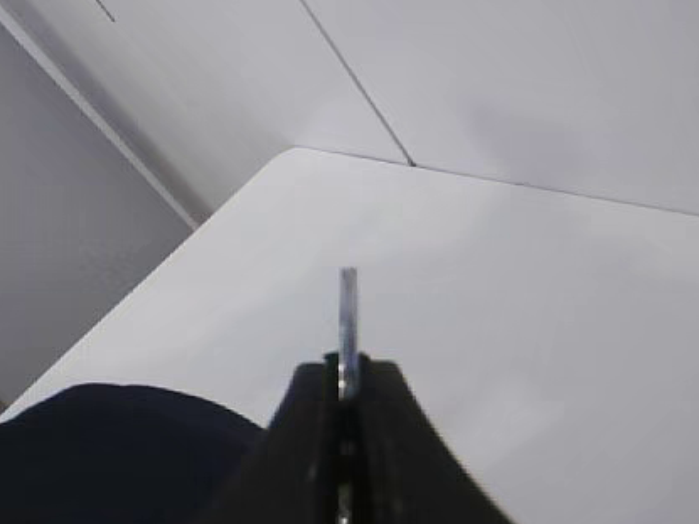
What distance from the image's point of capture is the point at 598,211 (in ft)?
1.47

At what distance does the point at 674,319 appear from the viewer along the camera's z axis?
369 mm

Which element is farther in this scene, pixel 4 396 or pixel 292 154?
pixel 4 396

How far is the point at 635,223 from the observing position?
425 mm

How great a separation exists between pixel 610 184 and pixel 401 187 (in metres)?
0.17

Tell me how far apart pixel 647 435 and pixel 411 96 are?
272 mm

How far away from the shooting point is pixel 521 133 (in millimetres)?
473

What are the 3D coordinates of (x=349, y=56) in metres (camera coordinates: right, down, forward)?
(0.000, -0.136, 0.542)

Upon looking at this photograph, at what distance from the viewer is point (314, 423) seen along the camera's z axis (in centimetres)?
9.5

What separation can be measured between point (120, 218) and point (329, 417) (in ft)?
3.85

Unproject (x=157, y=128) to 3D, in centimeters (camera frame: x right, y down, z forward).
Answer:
(-24.0, -16.6, 102.9)

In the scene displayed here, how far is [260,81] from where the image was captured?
0.68 meters

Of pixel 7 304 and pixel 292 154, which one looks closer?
pixel 292 154

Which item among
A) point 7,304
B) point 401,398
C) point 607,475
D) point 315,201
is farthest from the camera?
point 7,304

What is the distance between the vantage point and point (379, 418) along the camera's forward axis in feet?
0.32

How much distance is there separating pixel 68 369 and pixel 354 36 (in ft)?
1.19

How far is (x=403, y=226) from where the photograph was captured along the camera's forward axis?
0.55 meters

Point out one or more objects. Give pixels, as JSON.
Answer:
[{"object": "ring", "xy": [349, 307]}]
